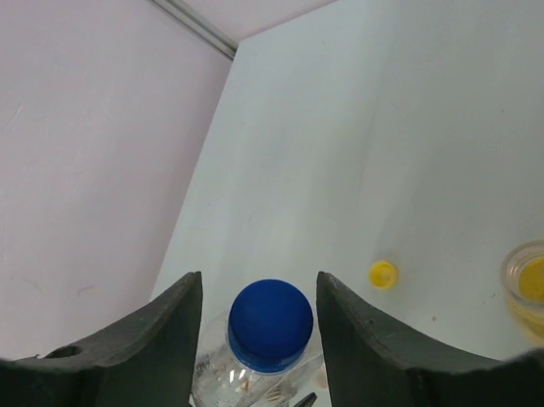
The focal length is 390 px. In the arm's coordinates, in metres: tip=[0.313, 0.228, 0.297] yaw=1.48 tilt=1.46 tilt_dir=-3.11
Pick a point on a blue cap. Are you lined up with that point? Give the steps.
Blue cap: at (270, 312)
Spot straight below the gripper: (507, 370)
Gap right in the image ≈ 0.013 m, after correcting for the viewing angle (in raw pixels, the point is left of the landing spot)
Gap up in the image ≈ -0.017 m, after correcting for the viewing angle (in raw pixels, the point is above the landing spot)
Image right, in the arm's axes = (cos(yaw), sin(yaw)) = (cos(1.48), sin(1.48)) = (0.091, 0.996)
Image up, in the arm's axes = (-sin(yaw), cos(yaw)) = (-0.996, 0.091)
Move = gap right · image right + gap up · image up = 0.013 · (0.091, 0.996) + (-0.017) · (-0.996, 0.091) = (0.018, 0.011) m
Goal = tip + move = (0.313, 0.228) + (0.018, 0.011) = (0.331, 0.239) m
Length of the move = √(0.018² + 0.011²) = 0.021 m
Lined up (within 0.02 m)? 0.021 ≥ 0.02, so no
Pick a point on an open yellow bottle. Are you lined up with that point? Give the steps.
Open yellow bottle: at (540, 279)
Spot straight below the gripper: (507, 370)
Gap right in the image ≈ 0.078 m
Gap up in the image ≈ -0.005 m, after correcting for the viewing angle (in raw pixels, the point is above the landing spot)
Image right, in the arm's axes = (cos(yaw), sin(yaw)) = (cos(1.48), sin(1.48)) = (0.091, 0.996)
Image up, in the arm's axes = (-sin(yaw), cos(yaw)) = (-0.996, 0.091)
Move = gap right · image right + gap up · image up = 0.078 · (0.091, 0.996) + (-0.005) · (-0.996, 0.091) = (0.012, 0.077) m
Goal = tip + move = (0.313, 0.228) + (0.012, 0.077) = (0.325, 0.305) m
Length of the move = √(0.012² + 0.077²) = 0.078 m
Lined up (within 0.02 m)? 0.078 ≥ 0.02, so no
